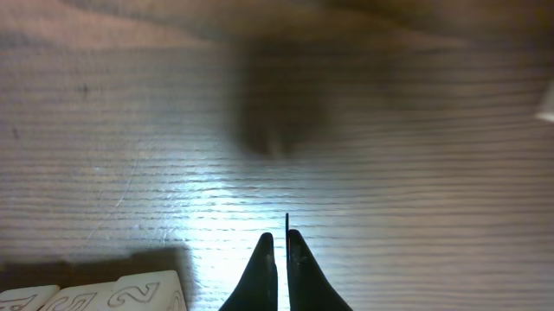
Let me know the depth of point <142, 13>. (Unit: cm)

About 11.2 cm from the camera.

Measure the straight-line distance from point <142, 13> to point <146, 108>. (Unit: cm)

Estimated: 3.8 cm.

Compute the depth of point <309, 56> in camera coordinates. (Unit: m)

Its depth is about 0.116 m.

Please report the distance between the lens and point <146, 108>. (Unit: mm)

That's 121 mm.

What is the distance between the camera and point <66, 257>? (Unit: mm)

Approximately 136 mm.

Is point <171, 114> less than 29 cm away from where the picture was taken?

yep

